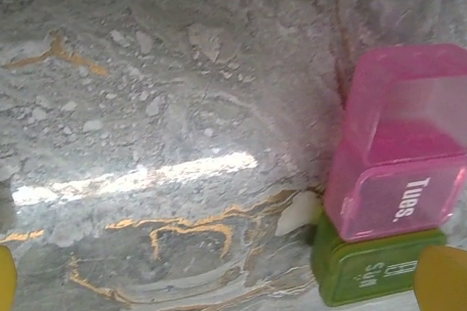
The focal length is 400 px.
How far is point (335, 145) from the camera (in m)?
0.135
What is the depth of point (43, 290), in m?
0.114
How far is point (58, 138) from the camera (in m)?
0.096
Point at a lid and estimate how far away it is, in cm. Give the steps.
Pixel: (425, 101)
Edge pixels: (424, 46), (430, 158)
Apparent size = sqrt((430 - 424)**2 + (158 - 46)**2) = 112 px
True size ~ 3.2 cm
Distance = focal length * true size / apparent size = 400 * 3.2 / 112 = 11.4 cm
